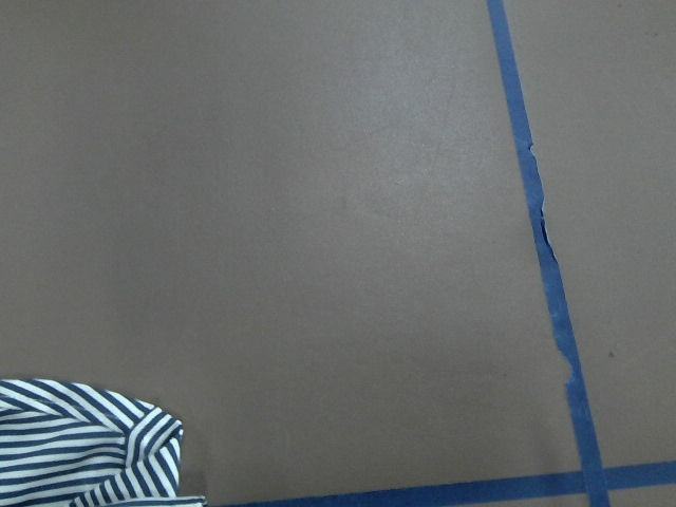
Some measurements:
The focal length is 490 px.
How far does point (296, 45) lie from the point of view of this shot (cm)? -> ~30.8 cm.
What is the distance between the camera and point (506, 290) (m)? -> ~0.261 m.
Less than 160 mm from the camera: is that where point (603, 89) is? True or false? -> False.
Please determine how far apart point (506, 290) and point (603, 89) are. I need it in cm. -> ~13.9 cm.
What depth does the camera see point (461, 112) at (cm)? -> ~29.0 cm.
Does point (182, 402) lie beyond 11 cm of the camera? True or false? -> True.
